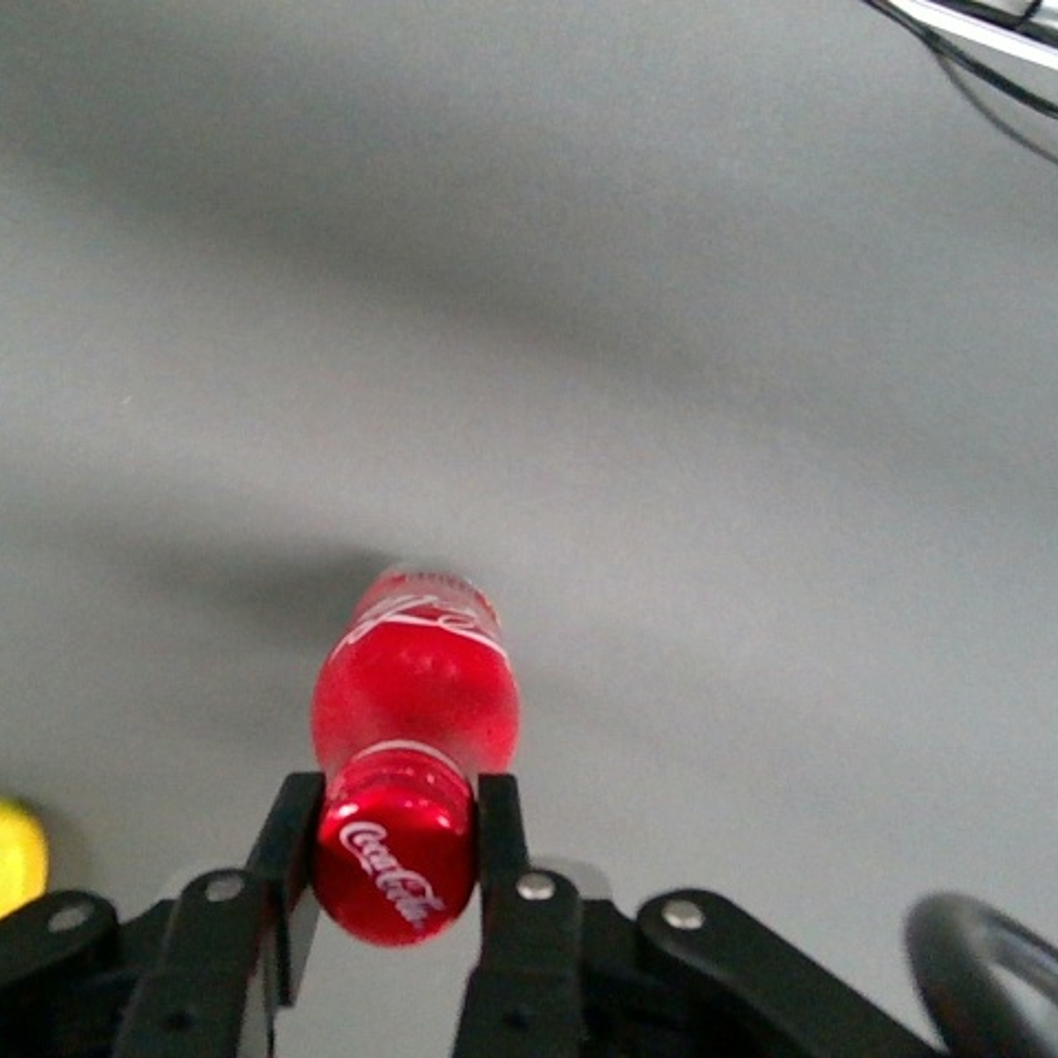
[request] Would a 2 inches gap between the fingers be too small for the round red cap at (395,854)? Answer in JSON.
[reply] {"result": false}
[request] What camera-frame translation would place the bottle at (415,715) exactly where the round red cap at (395,854) is (left/right, up/down, forward/back)? I need it in inches. Positive means right and down and forward. Answer in JSON.
[reply] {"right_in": -0.1, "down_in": 0.4, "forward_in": -1.8}
